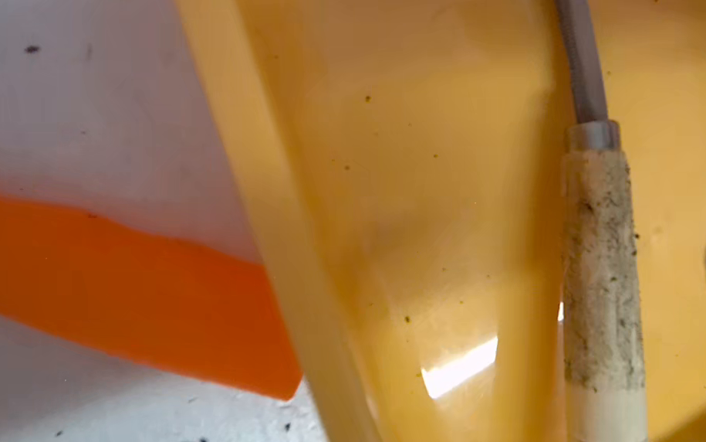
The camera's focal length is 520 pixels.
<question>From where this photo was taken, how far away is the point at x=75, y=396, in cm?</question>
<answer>14.8 cm.</answer>
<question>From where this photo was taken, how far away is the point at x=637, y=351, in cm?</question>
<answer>13.9 cm.</answer>
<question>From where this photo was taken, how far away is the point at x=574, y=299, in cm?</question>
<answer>14.4 cm.</answer>
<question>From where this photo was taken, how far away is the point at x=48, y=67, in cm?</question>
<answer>13.7 cm.</answer>
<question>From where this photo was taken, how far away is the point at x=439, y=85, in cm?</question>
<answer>15.4 cm.</answer>
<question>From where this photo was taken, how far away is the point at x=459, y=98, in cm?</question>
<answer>15.6 cm.</answer>
